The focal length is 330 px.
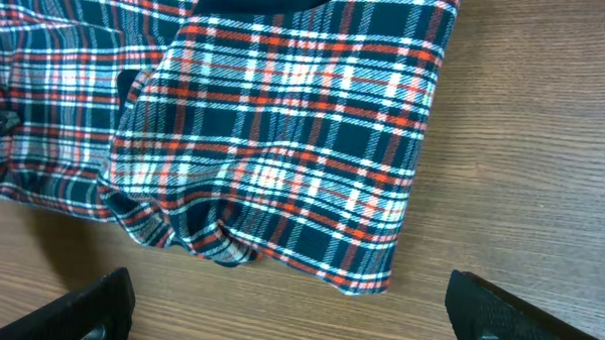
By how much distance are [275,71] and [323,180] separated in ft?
0.26

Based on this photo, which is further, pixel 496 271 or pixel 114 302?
pixel 496 271

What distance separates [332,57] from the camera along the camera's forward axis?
0.686 feet

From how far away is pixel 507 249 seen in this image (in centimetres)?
22.3

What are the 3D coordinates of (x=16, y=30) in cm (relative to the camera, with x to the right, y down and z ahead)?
(-28.9, -14.1, 32.1)

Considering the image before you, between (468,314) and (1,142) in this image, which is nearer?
(468,314)

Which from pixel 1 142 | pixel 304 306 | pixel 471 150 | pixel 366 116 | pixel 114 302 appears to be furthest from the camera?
pixel 1 142

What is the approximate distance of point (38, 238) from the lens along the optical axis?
0.35 meters

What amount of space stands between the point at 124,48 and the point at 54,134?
12.0cm

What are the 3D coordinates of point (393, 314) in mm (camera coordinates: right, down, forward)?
(69, 109, 248)

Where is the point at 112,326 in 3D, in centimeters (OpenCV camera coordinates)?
(-4.9, 4.0, 8.3)

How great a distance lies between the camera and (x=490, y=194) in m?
0.22

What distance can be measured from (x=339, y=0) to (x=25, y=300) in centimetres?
45.6

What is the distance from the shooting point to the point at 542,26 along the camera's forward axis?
8.11 inches

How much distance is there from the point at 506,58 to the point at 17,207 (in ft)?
1.61

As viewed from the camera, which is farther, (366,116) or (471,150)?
(471,150)

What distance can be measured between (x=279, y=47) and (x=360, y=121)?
0.07 m

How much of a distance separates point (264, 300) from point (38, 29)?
0.34m

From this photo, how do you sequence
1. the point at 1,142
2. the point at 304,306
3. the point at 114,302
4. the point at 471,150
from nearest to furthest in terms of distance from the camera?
the point at 114,302, the point at 471,150, the point at 304,306, the point at 1,142

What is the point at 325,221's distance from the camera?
0.709ft

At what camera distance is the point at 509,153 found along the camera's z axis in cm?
21.8

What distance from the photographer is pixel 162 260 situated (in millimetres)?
306

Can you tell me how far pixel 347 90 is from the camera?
0.21 metres
